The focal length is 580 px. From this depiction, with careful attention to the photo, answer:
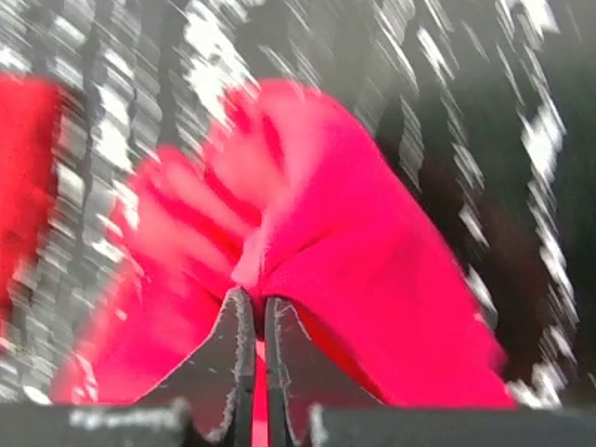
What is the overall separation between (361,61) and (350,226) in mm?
204

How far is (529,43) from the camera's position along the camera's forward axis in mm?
310

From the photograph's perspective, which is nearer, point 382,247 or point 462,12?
point 382,247

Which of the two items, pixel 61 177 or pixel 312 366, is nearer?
pixel 312 366

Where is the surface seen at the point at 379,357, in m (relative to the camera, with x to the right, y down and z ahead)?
(0.024, 0.040, 0.174)

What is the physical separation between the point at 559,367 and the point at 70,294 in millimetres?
371

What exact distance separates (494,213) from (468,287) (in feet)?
0.136

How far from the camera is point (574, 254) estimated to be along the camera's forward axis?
0.290 metres

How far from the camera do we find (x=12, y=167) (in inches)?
19.22

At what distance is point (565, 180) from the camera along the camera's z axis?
0.295 meters

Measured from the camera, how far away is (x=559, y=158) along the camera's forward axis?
0.975ft

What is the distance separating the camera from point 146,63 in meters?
0.457

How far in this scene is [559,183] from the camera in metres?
0.296

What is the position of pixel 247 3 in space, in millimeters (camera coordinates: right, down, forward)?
(-36, -155, 410)

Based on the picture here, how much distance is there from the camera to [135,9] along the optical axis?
0.469 m

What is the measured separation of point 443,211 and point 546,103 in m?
0.075

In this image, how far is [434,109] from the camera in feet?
1.093

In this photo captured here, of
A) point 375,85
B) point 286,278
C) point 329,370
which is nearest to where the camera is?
point 329,370

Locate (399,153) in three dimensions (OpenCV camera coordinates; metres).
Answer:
(0.058, -0.040, 0.342)

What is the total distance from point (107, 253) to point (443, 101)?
0.927 ft

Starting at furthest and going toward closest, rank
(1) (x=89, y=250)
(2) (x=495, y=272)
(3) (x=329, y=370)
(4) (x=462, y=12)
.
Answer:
(1) (x=89, y=250), (4) (x=462, y=12), (2) (x=495, y=272), (3) (x=329, y=370)

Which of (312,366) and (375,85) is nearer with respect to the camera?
(312,366)

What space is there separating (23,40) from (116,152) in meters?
0.189
